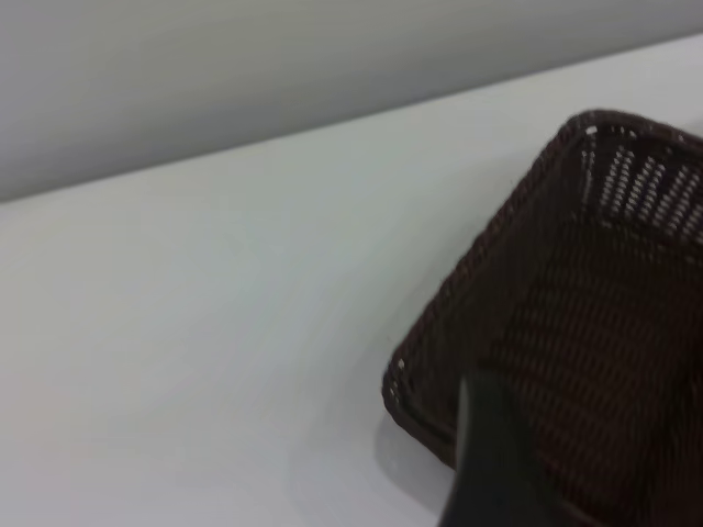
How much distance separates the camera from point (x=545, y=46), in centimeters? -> 76.4 cm from the camera.
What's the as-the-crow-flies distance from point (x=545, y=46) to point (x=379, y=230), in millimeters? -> I get 329 mm.
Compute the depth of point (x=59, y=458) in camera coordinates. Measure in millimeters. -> I'd say 499 mm.
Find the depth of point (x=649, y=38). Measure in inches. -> I'd estimate 31.4 in.
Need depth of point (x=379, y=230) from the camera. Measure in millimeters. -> I'd say 606 mm.
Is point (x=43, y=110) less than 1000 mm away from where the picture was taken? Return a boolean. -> True
